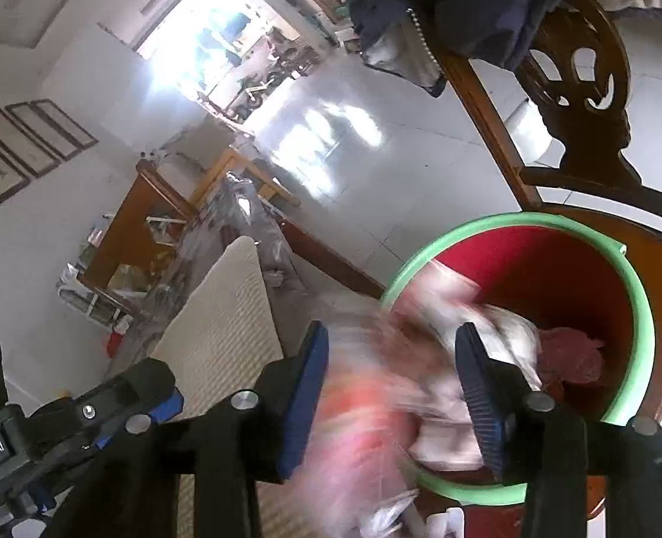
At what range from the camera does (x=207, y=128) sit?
3.37m

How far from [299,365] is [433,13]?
0.47m

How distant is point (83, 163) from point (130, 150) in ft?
3.51

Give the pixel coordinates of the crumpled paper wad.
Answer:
(388, 413)

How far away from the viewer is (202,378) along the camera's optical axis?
1.339ft

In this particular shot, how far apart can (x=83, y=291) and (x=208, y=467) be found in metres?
1.54

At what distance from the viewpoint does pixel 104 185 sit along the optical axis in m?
2.32

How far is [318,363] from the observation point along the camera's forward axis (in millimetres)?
107

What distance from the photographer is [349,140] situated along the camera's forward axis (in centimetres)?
233.5

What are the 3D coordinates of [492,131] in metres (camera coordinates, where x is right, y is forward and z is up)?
(0.249, 0.501, 0.216)

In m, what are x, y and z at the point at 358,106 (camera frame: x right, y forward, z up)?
(0.179, 2.560, 1.219)

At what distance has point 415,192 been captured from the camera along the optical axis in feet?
5.10

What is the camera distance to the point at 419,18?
1.295 feet

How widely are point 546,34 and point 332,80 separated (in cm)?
359.3

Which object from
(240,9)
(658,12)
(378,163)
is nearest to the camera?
(658,12)

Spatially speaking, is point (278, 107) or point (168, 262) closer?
point (168, 262)

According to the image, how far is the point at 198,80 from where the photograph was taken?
4417 millimetres

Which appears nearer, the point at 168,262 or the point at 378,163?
the point at 168,262
